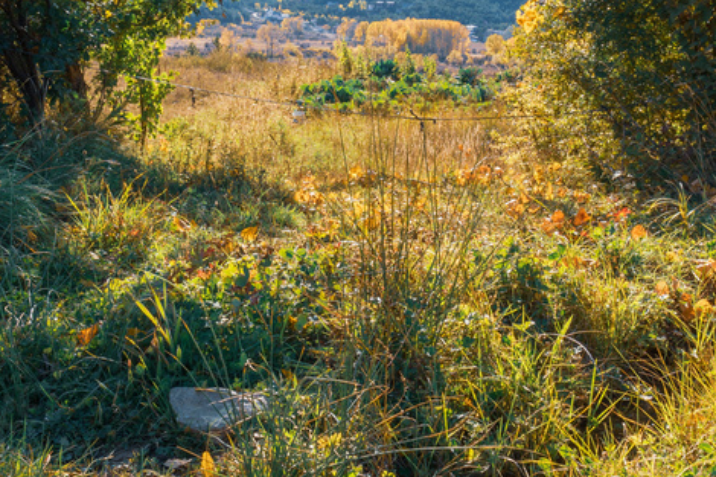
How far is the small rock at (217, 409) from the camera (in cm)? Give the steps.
Endpoints: (169, 402), (267, 404)
Real span ~ 38.7 cm
Span in the image = sqrt((267 - 169)**2 + (404 - 402)**2) = 98 px
Focal length ~ 770 px
Depth = focal length * real span / span in the image = 770 * 38.7 / 98 = 304.1 cm
